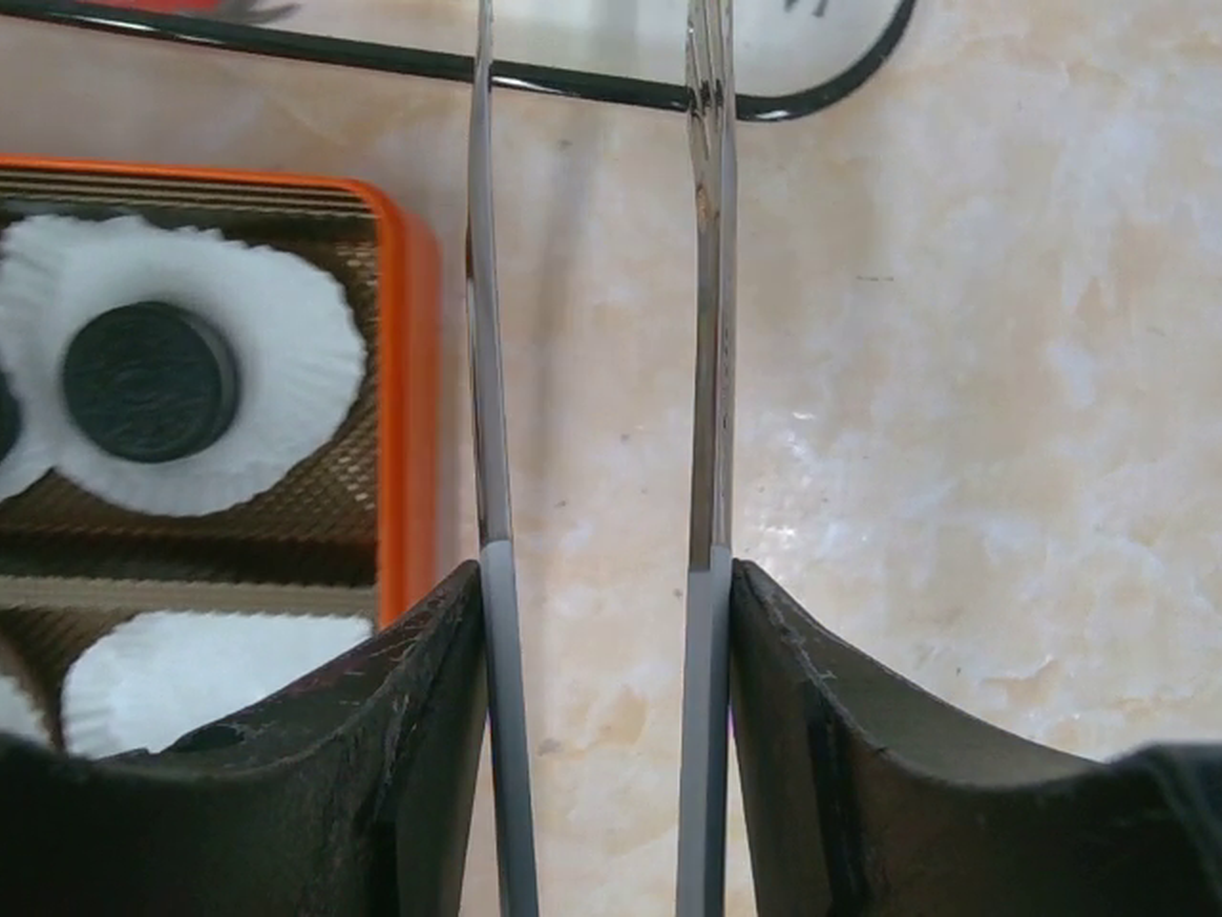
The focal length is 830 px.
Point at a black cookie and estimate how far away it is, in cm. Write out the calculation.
Location: (147, 371)
Opposite edges: (65, 404), (234, 362)
Size in pixels = sqrt((234 - 65)^2 + (404 - 362)^2) = 174 px
Real size: about 4.9 cm
Distance from the camera = focal length * real size / size in pixels = 830 * 4.9 / 174 = 23.4 cm
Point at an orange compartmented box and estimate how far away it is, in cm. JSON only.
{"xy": [321, 549], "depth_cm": 24.6}
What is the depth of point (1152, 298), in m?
0.267
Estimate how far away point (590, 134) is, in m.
0.248
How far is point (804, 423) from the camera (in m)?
0.266
